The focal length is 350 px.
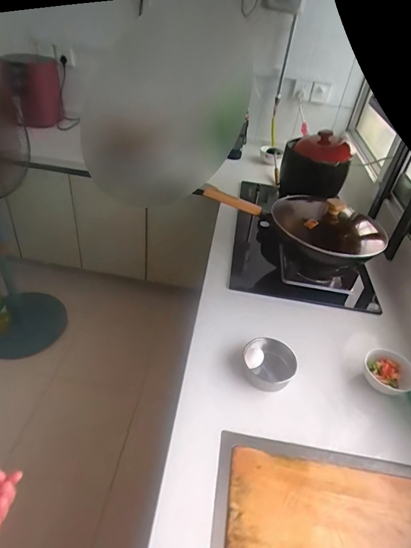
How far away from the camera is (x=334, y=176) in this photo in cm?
125.7

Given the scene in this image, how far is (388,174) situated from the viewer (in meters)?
1.287

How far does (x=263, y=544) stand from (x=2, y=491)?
39.9 centimetres

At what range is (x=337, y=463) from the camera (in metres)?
0.654

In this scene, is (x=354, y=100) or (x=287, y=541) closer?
(x=287, y=541)

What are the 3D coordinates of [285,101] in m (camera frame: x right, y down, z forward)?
(0.408, -0.880, 1.816)

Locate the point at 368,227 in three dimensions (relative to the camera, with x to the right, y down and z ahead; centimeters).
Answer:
(54.7, -15.5, 118.9)

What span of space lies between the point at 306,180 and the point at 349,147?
8.64 inches

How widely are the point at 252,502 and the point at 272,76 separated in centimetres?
174.6

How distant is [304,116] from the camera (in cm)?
182.2

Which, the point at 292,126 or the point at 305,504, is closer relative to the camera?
the point at 305,504

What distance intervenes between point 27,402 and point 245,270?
1.358 m

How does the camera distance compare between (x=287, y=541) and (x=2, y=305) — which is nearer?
(x=287, y=541)

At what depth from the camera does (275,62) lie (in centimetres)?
166.8

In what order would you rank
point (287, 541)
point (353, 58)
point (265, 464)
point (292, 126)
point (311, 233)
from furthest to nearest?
point (292, 126) → point (353, 58) → point (311, 233) → point (265, 464) → point (287, 541)

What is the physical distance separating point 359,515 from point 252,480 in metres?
0.183

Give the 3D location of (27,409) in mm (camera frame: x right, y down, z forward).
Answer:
(-878, 667, 1728)

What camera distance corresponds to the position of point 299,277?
42.34 inches

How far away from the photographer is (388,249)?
110.7 centimetres

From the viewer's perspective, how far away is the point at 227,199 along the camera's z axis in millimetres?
1066

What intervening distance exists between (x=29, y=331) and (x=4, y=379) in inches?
10.06

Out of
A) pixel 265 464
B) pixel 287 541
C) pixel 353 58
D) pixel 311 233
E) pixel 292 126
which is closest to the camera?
pixel 287 541

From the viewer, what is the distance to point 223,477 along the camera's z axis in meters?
0.617
